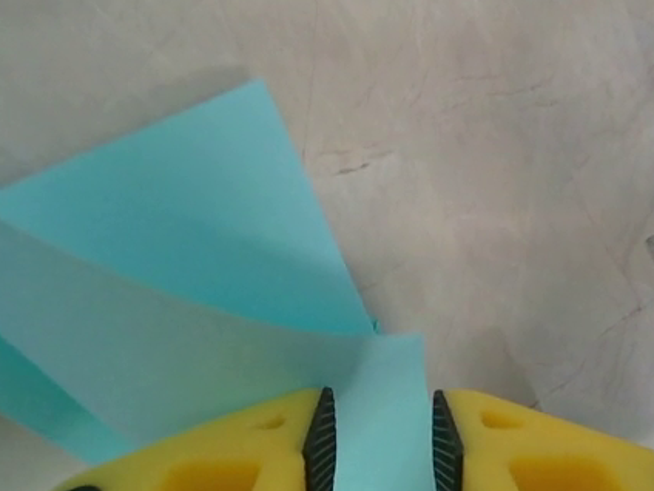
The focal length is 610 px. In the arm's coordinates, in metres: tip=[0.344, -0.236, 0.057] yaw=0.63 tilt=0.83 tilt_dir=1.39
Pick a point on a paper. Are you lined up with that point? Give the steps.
Paper: pixel (196, 206)
Where the gripper would land if lowered vertically: (297, 390)
Offset right in the image ≈ -0.015 m
Offset up in the image ≈ 0.034 m
Image right, in the arm's axes = (cos(yaw), sin(yaw)) = (cos(0.63), sin(0.63)) = (0.808, 0.589)
Image up, in the arm's axes = (-sin(yaw), cos(yaw)) = (-0.589, 0.808)
Move = offset right × image right + offset up × image up = -0.015 × (0.808, 0.589) + 0.034 × (-0.589, 0.808) = (-0.032, 0.019) m
Goal = tip + move = (0.344, -0.236) + (-0.032, 0.019) = (0.312, -0.217) m
Length of the move = √((-0.032)² + 0.019²) = 0.037 m
Lined up (within 0.02 m)? 0.037 ≥ 0.02, so no
